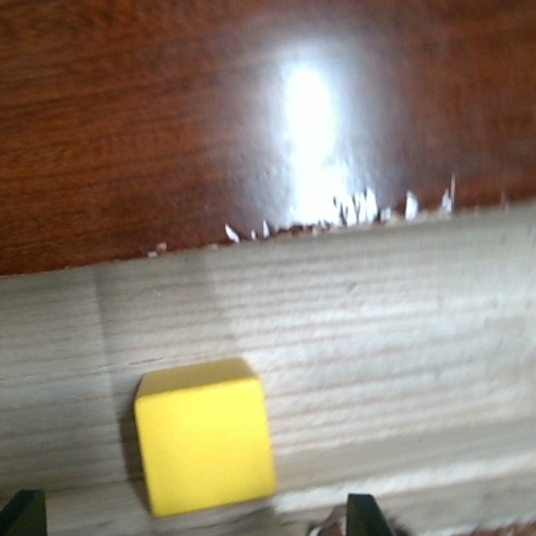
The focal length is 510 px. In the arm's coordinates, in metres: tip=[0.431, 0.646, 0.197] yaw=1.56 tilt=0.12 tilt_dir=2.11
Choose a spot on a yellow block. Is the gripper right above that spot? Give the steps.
Yellow block: at (203, 429)
Where the gripper would land: (196, 467)
Offset right in the picture ≈ 0.003 m
Offset up in the picture ≈ 0.015 m
Picture right, in the arm's axes = (cos(yaw), sin(yaw)) = (cos(1.56), sin(1.56)) = (0.011, 1.000)
Picture up, in the arm's axes = (-sin(yaw), cos(yaw)) = (-1.000, 0.011)
Move = offset right * picture right + offset up * picture up = 0.003 * (0.011, 1.000) + 0.015 * (-1.000, 0.011) = (-0.015, 0.003) m
Goal = tip + move = (0.431, 0.646) + (-0.015, 0.003) = (0.416, 0.649) m
Length of the move = sqrt((-0.015)^2 + 0.003^2) = 0.015 m
Lined up (within 0.02 m)? 0.015 < 0.02, so yes
